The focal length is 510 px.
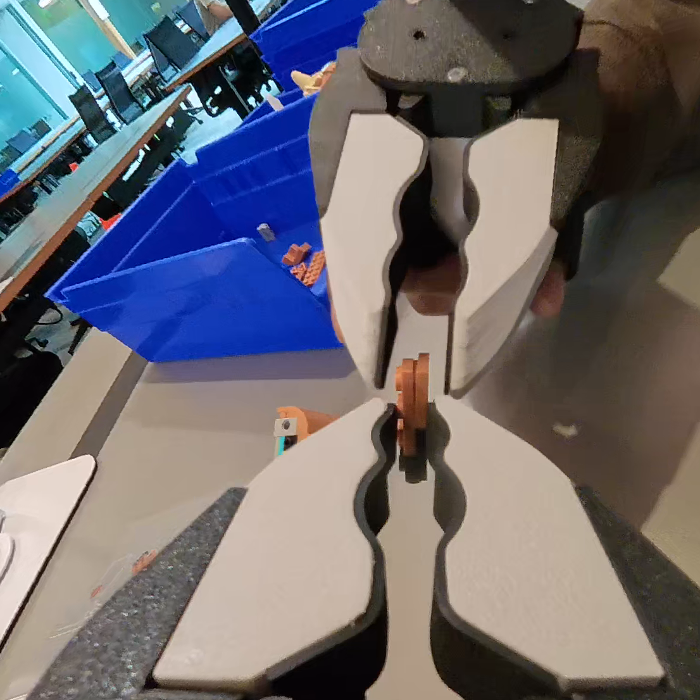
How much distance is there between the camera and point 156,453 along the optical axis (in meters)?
0.425

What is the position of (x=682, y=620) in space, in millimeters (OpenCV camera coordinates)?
(46, 37, 59)

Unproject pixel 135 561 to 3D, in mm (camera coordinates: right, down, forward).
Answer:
(-135, 139, 325)

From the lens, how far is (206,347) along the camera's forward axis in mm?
471

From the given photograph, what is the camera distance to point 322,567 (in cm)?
7.5

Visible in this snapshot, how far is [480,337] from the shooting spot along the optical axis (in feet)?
0.462

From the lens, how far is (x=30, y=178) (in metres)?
4.942

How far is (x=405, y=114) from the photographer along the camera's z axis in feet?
0.608

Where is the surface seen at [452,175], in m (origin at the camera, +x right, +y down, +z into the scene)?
(0.040, -0.061, 0.200)

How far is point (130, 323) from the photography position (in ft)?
1.593

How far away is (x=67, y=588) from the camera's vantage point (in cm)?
36.0

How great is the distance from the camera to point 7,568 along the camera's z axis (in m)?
0.412
